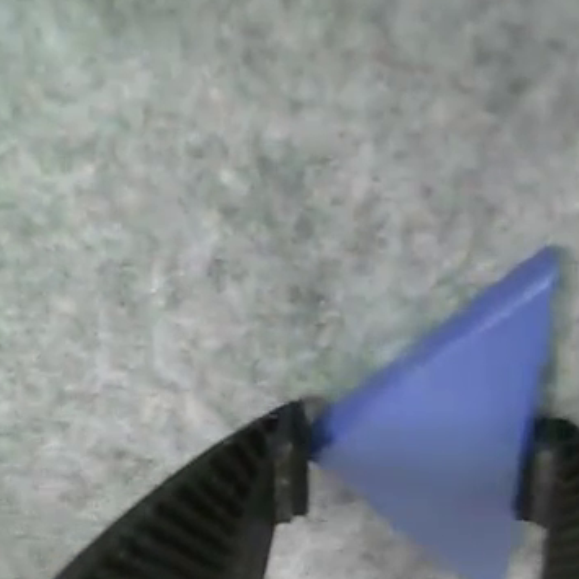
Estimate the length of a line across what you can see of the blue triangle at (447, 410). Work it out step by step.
True size: about 3.0 cm
Opposite edges: (351, 394), (531, 424)
Apparent size = sqrt((531 - 351)^2 + (424 - 394)^2) = 182 px
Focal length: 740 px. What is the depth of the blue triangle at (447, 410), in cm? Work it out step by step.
Depth = focal length * true size / apparent size = 740 * 3.0 / 182 = 12.2 cm
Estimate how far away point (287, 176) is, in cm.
11.0
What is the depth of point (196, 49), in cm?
10.3
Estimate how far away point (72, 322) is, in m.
0.127
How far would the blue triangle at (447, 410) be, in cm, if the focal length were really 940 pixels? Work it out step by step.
Depth = focal length * true size / apparent size = 940 * 3.0 / 182 = 15.5 cm
